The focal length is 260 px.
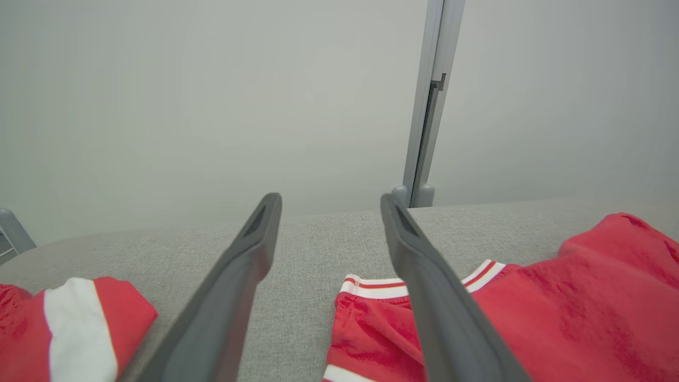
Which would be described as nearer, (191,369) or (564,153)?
(191,369)

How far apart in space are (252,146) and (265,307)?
0.413 m

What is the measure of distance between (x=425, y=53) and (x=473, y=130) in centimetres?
21.4

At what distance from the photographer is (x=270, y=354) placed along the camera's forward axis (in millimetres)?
189

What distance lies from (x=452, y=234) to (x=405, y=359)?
17.6 centimetres

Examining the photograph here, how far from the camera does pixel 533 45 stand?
0.509 metres

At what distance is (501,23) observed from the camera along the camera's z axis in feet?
1.597

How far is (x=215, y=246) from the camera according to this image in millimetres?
303

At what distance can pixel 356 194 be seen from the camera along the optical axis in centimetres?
65.3

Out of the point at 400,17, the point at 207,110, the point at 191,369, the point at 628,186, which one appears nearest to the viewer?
the point at 191,369

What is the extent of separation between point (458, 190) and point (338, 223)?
0.469 m

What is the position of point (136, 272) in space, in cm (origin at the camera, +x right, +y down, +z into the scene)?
(-21.2, 9.3, 26.6)

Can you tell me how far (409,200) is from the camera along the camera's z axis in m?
0.673

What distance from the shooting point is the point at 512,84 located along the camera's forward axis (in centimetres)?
54.7

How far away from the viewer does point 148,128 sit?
0.530m

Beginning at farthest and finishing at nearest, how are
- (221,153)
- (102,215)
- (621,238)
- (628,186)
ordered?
(628,186), (102,215), (221,153), (621,238)

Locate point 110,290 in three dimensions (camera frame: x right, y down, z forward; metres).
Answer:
(-0.182, 0.084, 0.199)

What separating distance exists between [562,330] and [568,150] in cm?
66.3

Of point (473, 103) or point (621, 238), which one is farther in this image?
point (473, 103)

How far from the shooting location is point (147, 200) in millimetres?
614

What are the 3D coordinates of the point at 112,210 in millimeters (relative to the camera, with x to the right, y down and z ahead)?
(-556, 63, 620)

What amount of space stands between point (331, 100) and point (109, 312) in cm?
46.7
